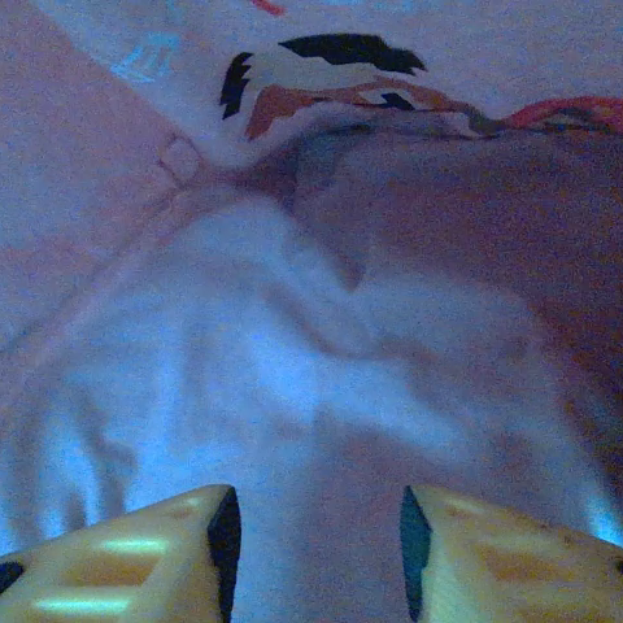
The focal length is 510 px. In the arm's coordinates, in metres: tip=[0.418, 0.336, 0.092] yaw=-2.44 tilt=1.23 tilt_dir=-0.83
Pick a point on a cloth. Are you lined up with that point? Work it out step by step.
Cloth: at (161, 304)
Spot straight below the gripper: below the image
Gap right in the image ~ -0.086 m
Gap up in the image ~ 0.141 m
Image right, in the arm's axes = (cos(yaw), sin(yaw)) = (cos(-2.44), sin(-2.44)) = (-0.764, -0.645)
Image up, in the arm's axes = (-sin(yaw), cos(yaw)) = (0.645, -0.764)
Move = gap right * image right + gap up * image up = -0.086 * (-0.764, -0.645) + 0.141 * (0.645, -0.764) = (0.157, -0.052) m
Target = tip + move = (0.418, 0.336) + (0.157, -0.052) = (0.575, 0.284) m
Distance to move = sqrt(0.157**2 + (-0.052)**2) = 0.165 m
Lined up (within 0.02 m)? 0.165 >= 0.02, so no
